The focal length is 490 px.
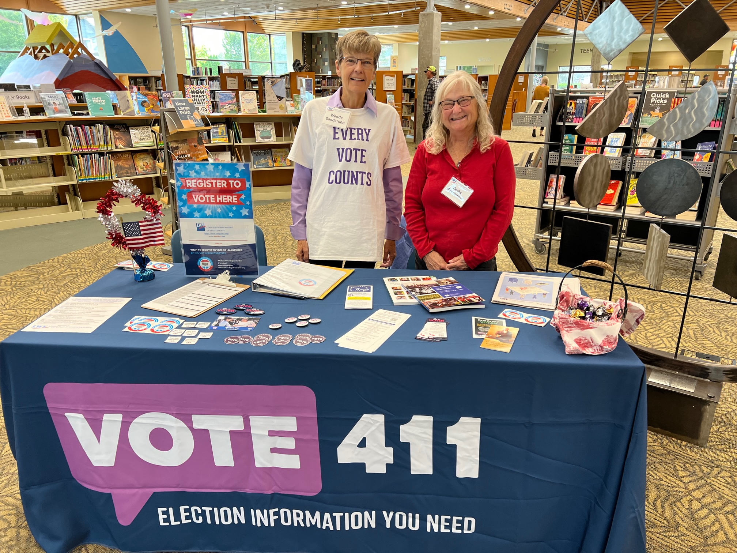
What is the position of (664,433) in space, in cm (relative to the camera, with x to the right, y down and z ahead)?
(139, 74, 232)

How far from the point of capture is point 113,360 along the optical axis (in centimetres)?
147

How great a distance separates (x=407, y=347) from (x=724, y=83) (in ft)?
18.8

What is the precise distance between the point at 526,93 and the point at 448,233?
815 inches

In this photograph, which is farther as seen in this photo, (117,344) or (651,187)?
(651,187)

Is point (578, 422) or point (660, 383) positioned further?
point (660, 383)

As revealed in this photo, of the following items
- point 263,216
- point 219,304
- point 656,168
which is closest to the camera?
point 219,304

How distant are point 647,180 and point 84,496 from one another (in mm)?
2459

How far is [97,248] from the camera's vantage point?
201 inches

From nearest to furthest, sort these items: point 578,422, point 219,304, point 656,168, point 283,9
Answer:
point 578,422 < point 219,304 < point 656,168 < point 283,9

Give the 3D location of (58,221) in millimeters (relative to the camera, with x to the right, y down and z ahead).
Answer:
(-3825, -674, 6098)

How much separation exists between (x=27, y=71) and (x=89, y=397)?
5.50 m

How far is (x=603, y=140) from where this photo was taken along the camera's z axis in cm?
451

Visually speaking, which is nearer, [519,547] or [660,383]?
[519,547]

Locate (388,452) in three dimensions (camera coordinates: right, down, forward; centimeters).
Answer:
(6, 53, 150)

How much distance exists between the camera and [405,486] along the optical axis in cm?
152

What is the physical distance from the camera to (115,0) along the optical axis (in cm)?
1246

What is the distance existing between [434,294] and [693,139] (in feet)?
12.3

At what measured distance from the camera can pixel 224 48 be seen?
19.2m

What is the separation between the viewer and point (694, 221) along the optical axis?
4.18 m

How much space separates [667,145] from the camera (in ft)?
14.2

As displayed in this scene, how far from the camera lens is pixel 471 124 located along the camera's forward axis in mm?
2041

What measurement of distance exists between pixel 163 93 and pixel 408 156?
9.89 ft
